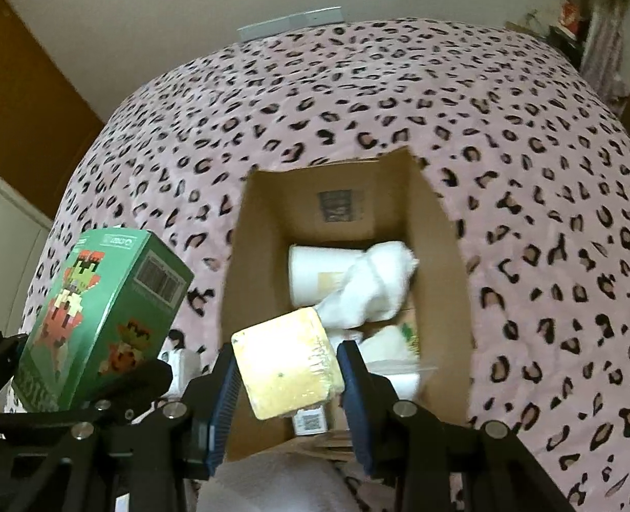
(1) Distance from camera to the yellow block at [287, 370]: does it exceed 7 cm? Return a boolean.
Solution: true
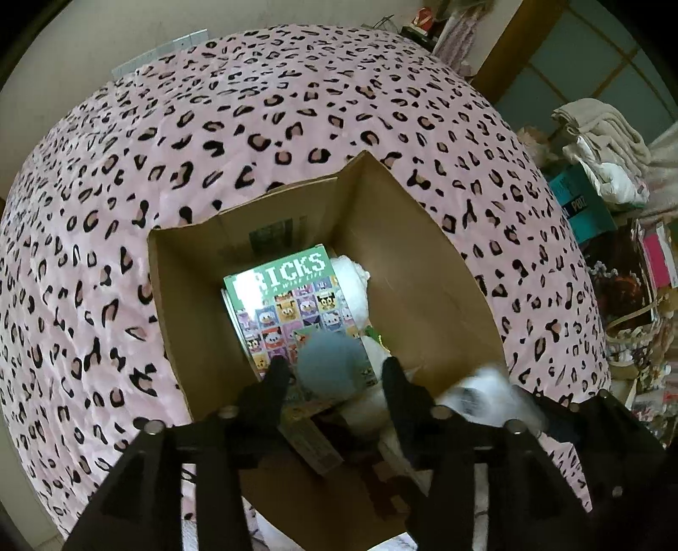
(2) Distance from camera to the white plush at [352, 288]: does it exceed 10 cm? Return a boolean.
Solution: true
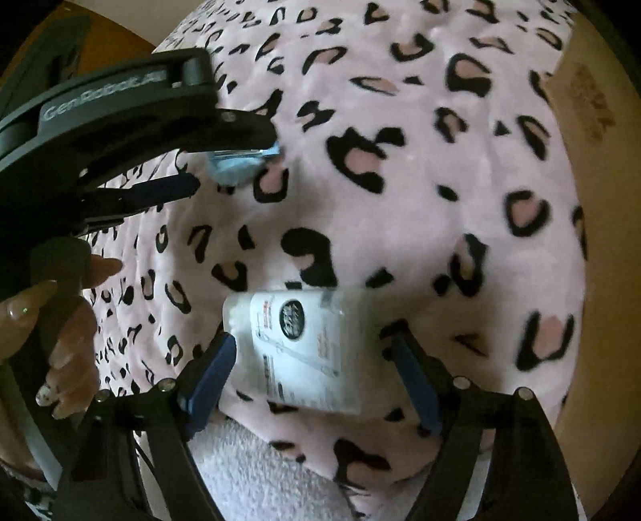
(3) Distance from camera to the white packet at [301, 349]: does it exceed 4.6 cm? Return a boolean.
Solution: true
